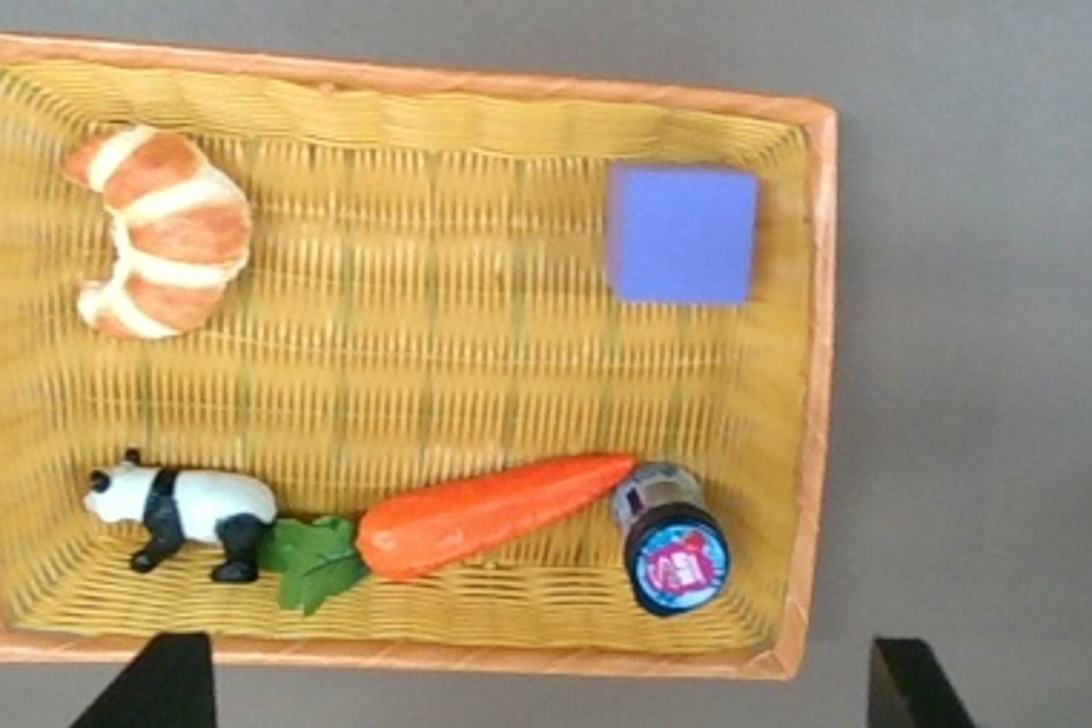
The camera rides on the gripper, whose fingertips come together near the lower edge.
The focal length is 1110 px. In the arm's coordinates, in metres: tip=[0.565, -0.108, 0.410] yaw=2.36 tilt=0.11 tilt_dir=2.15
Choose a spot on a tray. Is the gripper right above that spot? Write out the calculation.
Tray: pixel (818, 388)
Going straight down, the gripper lands at: (506, 319)
Error right in the picture ≈ 0.145 m
Error up in the picture ≈ -0.028 m
Picture right, in the arm's axes = (cos(yaw), sin(yaw)) = (cos(2.36), sin(2.36)) = (-0.710, 0.704)
Picture up, in the arm's axes = (-sin(yaw), cos(yaw)) = (-0.704, -0.710)
Move = error right × picture right + error up × picture up = 0.145 × (-0.710, 0.704) + (-0.028) × (-0.704, -0.710) = (-0.083, 0.122) m
Target = tip + move = (0.565, -0.108) + (-0.083, 0.122) = (0.482, 0.014) m
Length of the move = √((-0.083)² + 0.122²) = 0.148 m
Lined up (within 0.02 m)? 0.148 ≥ 0.02, so no
